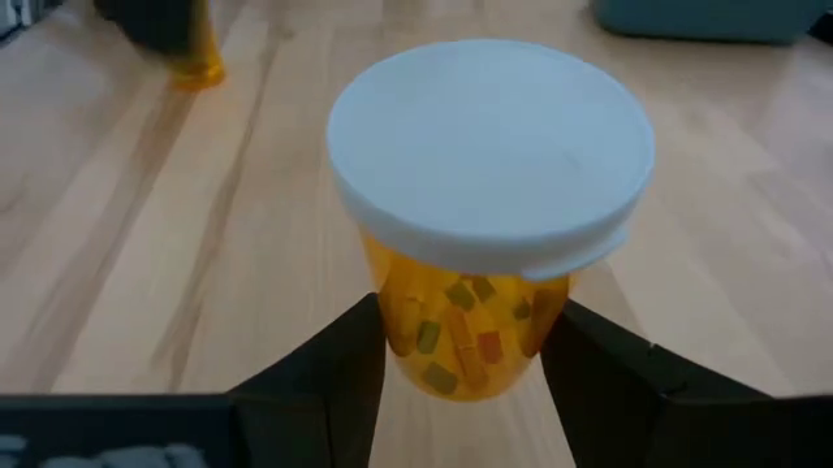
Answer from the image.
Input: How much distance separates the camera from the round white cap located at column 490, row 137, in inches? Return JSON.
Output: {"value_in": 2.3}
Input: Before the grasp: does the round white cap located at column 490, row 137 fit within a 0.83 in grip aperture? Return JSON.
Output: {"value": false}
